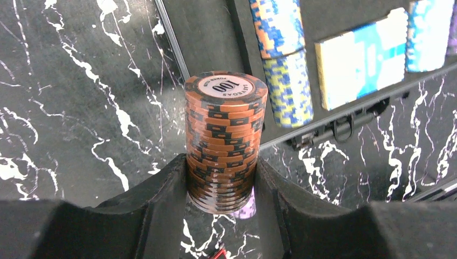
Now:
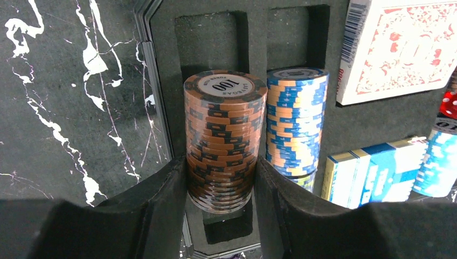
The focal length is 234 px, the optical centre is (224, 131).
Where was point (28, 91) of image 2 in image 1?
[61, 37]
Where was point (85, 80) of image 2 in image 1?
[102, 20]
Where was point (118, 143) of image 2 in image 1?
[138, 74]
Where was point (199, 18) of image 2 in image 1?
out of view
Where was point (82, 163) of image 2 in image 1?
[113, 97]
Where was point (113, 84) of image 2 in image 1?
[124, 21]
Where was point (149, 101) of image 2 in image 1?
[155, 31]
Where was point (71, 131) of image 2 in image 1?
[99, 68]
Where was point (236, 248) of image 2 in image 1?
hidden
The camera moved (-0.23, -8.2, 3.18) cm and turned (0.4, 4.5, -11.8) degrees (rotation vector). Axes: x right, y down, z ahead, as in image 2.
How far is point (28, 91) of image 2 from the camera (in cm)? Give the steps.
Same point in image 1: (61, 37)
Lens distortion: small
With the camera's turn undone = (61, 37) rotated by (-0.4, -4.5, 11.8) degrees = (57, -1)
Parallax in y = -1 - 91 = -92 px
Pixels from centre = -1 - 131 = -132 px
Depth = (focal length * move down - pixels from centre * move ahead) / parallax = (234 * (-8.2) - (-132) * 3.18) / (-92) = (-1918.8 - (-419.76)) / (-92) = -1499.04 / (-92) = 16.3 cm
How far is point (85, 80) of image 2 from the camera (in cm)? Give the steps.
Same point in image 1: (102, 20)
Lens distortion: small
With the camera's turn undone = (102, 20) rotated by (-0.4, -4.5, 11.8) degrees = (105, -8)
Parallax in y = -8 - 80 = -88 px
Pixels from centre = -8 - 131 = -139 px
Depth = (focal length * move down - pixels from centre * move ahead) / parallax = (234 * (-8.2) - (-139) * 3.18) / (-88) = (-1918.8 - (-442.02)) / (-88) = -1476.78 / (-88) = 16.8 cm
